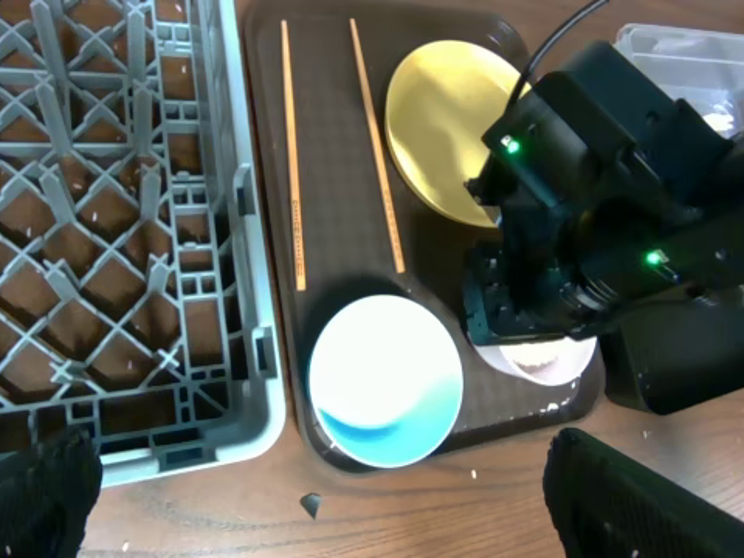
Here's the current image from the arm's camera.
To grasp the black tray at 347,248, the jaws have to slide right.
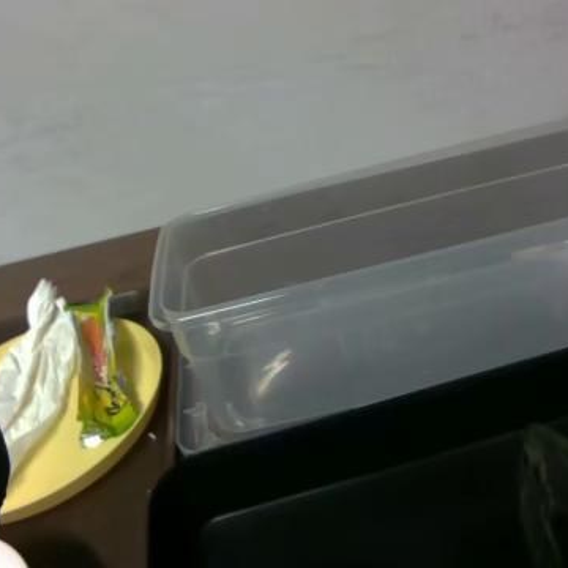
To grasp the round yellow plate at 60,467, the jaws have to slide left.
